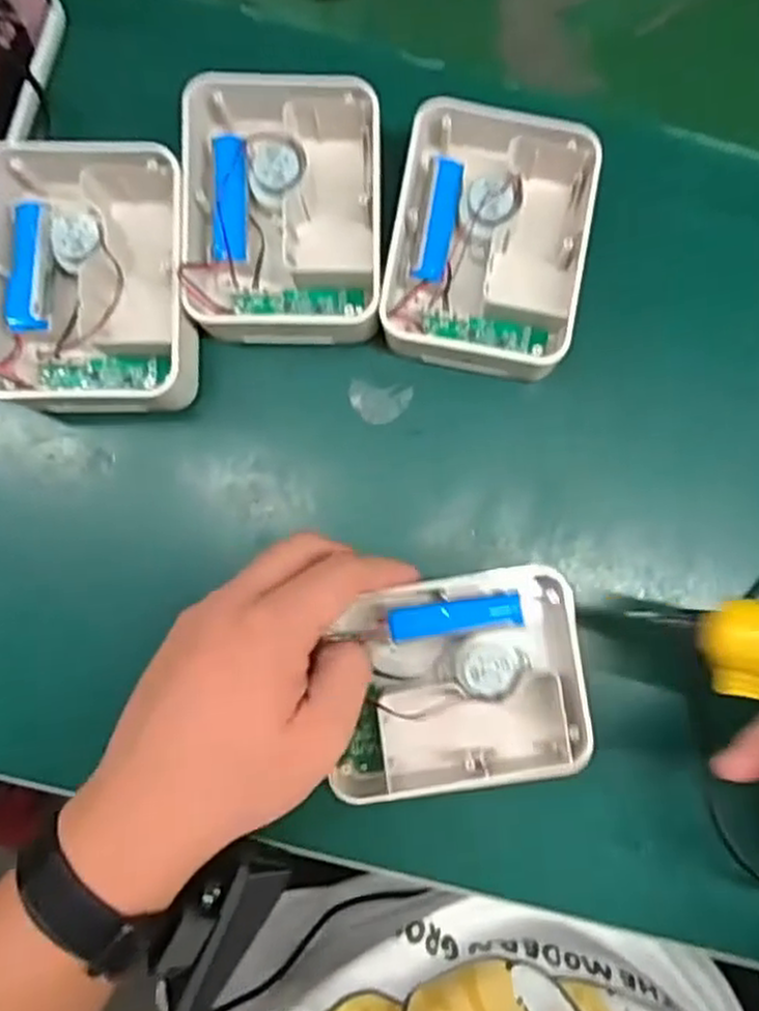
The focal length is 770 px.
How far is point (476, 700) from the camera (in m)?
0.367
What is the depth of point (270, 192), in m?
0.384
